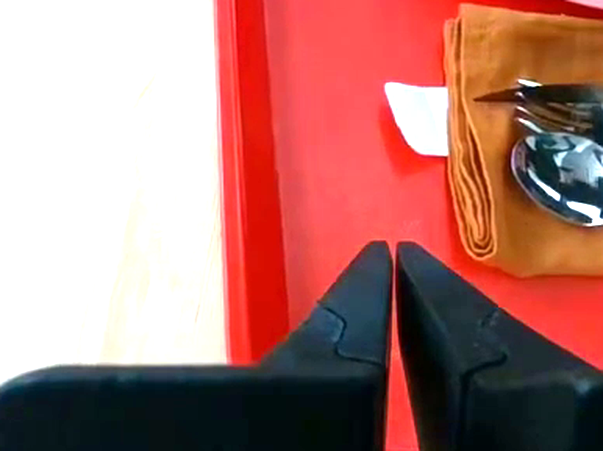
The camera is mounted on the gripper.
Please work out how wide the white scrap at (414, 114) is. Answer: 24 mm
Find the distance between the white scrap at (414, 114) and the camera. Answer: 236 mm
